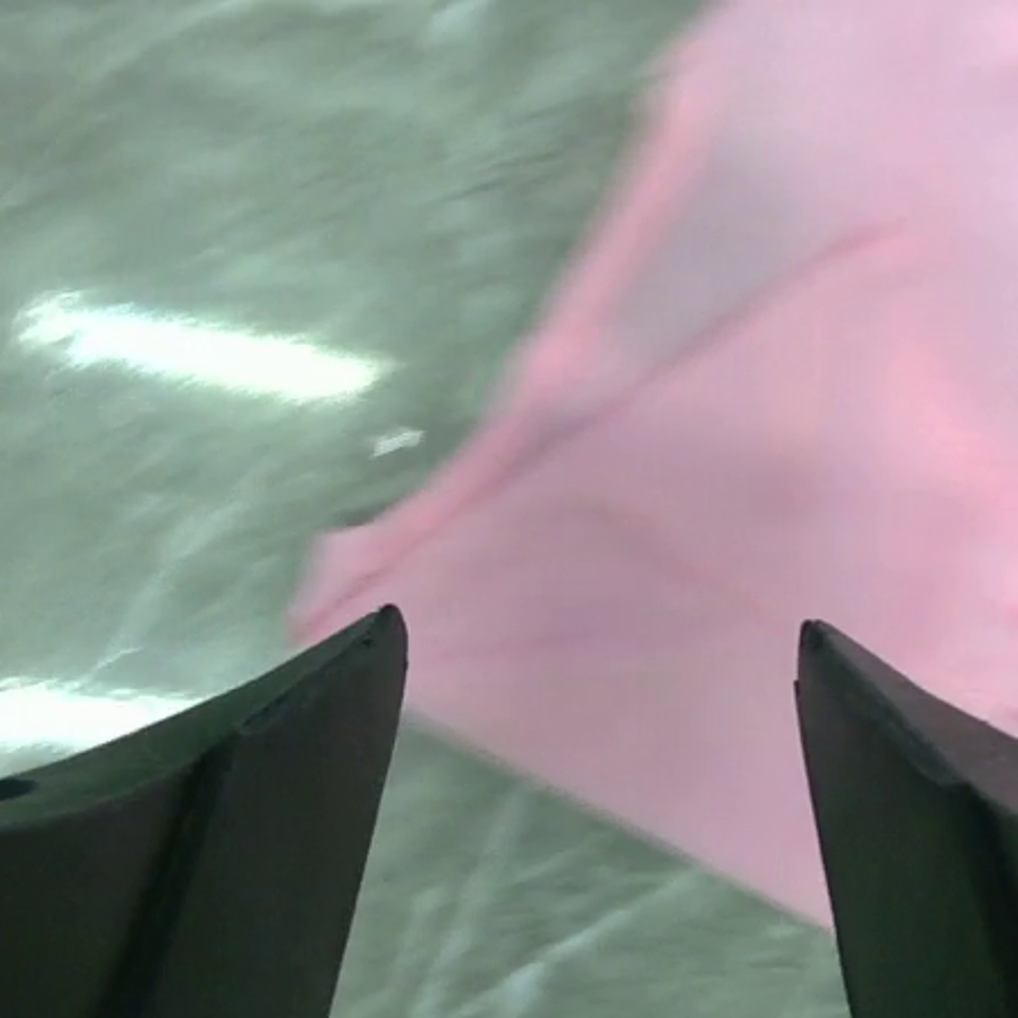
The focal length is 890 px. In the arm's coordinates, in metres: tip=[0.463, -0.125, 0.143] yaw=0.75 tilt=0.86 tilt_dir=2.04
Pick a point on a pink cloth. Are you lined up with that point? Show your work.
Pink cloth: at (1000, 323)
Going straight down, the gripper lands at: (491, 564)
Error right in the image ≈ 0.173 m
Error up in the image ≈ 0.080 m
Image right, in the arm's axes = (cos(yaw), sin(yaw)) = (cos(0.75), sin(0.75)) = (0.732, 0.682)
Image up, in the arm's axes = (-sin(yaw), cos(yaw)) = (-0.682, 0.732)
Move = error right × image right + error up × image up = 0.173 × (0.732, 0.682) + 0.080 × (-0.682, 0.732) = (0.072, 0.177) m
New position = tip + move = (0.463, -0.125) + (0.072, 0.177) = (0.535, 0.052) m
Length of the move = √(0.072² + 0.177²) = 0.191 m
Lined up (within 0.02 m)? 0.191 ≥ 0.02, so no
